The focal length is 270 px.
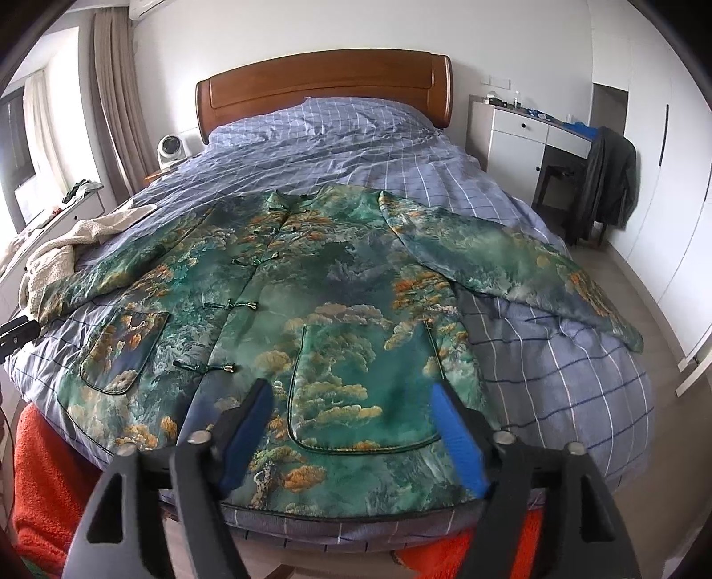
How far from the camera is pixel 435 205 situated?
534mm

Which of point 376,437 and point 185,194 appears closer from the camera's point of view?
point 376,437

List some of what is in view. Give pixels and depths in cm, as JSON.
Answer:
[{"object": "green jacket", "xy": [338, 285], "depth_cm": 34.6}, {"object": "bed", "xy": [556, 383], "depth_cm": 23.5}]

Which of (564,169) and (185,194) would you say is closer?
(185,194)

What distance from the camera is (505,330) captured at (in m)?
0.297

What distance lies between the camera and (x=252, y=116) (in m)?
1.463

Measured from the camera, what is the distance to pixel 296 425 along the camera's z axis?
8.24 inches

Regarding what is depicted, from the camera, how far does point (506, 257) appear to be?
0.354 m

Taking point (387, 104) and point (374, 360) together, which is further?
point (387, 104)

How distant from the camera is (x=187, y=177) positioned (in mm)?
895

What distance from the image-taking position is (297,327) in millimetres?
293

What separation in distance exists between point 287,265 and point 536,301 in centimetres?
35.0

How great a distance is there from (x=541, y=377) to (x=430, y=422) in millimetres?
163

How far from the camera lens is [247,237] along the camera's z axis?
458 millimetres

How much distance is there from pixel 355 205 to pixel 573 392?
1.553 feet

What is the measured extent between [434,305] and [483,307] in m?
0.080

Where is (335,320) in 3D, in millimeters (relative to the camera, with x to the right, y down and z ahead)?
(-17, 15, 300)

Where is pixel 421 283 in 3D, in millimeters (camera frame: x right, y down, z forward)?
(94, -33, 356)
